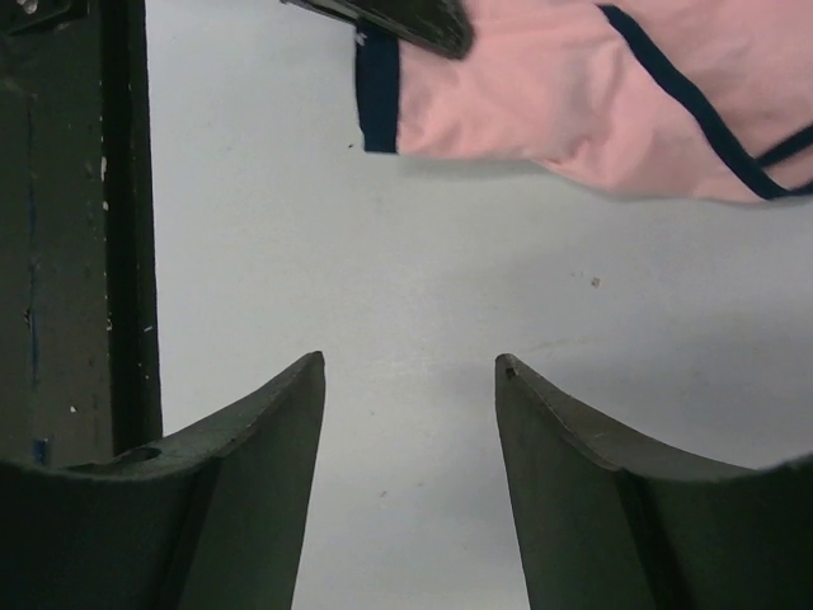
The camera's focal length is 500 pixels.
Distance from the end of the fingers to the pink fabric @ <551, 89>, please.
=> 130mm.
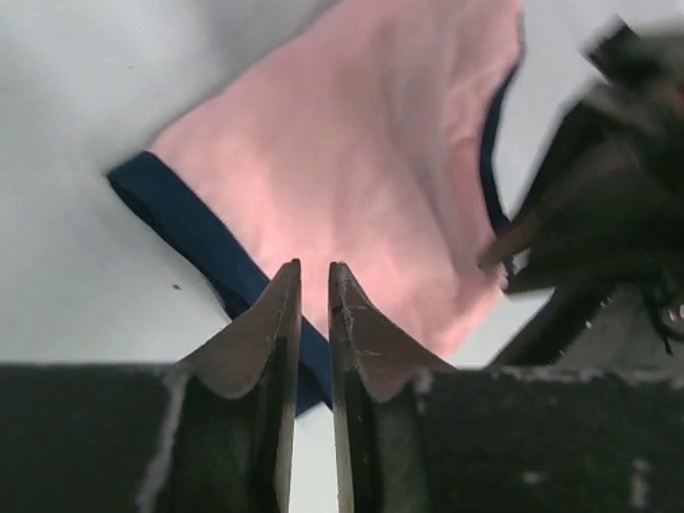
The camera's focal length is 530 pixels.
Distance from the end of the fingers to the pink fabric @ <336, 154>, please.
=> 95mm.
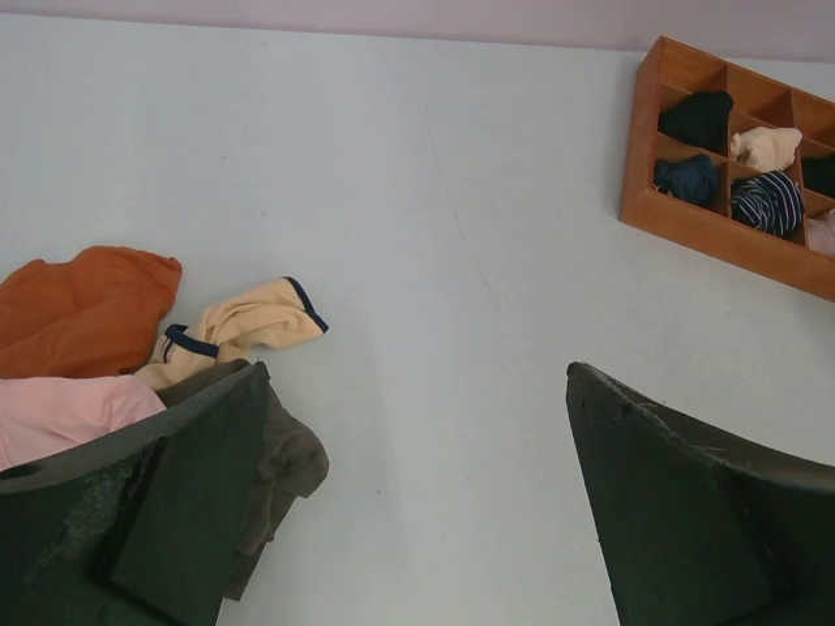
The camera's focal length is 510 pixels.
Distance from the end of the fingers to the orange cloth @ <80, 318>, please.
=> 302mm.
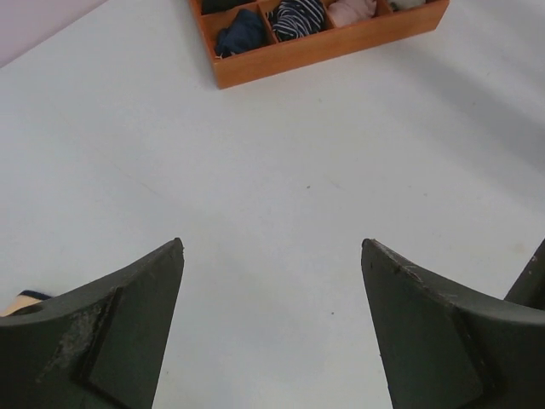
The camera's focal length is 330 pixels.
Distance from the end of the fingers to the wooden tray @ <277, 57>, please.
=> 370mm.
